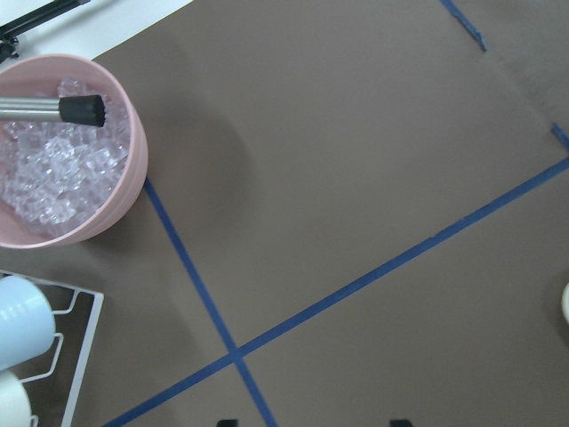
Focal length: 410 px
The surface at <78, 38> and the surface at <190, 358>: which is further from the camera? Reply in plain English. The surface at <78, 38>.
Please determine how far apart the surface at <416, 33> and the surface at <221, 286> are. Measure in inches. Reply in plain English. Straight line: 13.8 inches.
I'd like the distance from the camera to the surface at <310, 98>. Measure in inches. Reply in plain English. That's 18.3 inches.
42 inches — is the surface at <221, 286> closer than that to the camera? yes
Tell me the distance between the surface at <190, 358> and the surface at <309, 59>. Measure in inches. Reply in plain English. 13.9 inches
Can you estimate how far the surface at <78, 38> is from the surface at <310, 98>? Measure in inches. Reply in plain English. Close to 12.5 inches.
What distance is the surface at <194, 20> from the camera at? Measure in inches. Reply in plain English. 19.9 inches, roughly.
